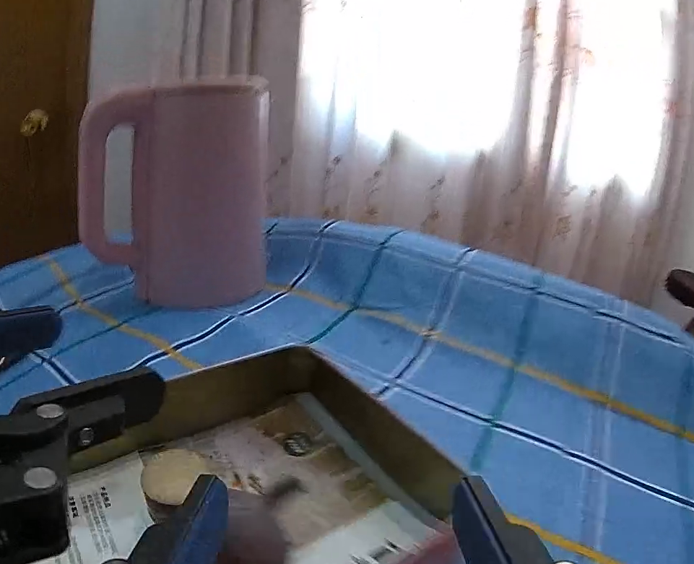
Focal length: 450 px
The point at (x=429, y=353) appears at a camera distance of 35.3 cm.
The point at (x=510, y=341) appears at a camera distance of 35.5 cm.
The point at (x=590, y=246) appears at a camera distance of 171.7 cm.
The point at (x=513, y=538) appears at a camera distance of 7.9 cm.
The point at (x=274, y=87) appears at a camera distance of 95.3 cm.
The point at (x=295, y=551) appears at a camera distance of 17.2 cm.
